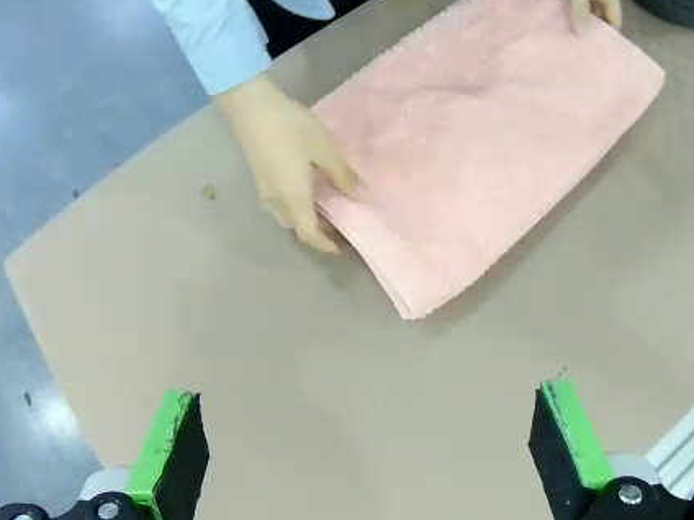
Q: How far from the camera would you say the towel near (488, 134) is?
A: 0.586 meters
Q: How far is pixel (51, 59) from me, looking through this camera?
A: 1.825 meters
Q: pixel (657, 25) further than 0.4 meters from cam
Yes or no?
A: Yes
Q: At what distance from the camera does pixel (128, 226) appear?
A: 0.622 meters
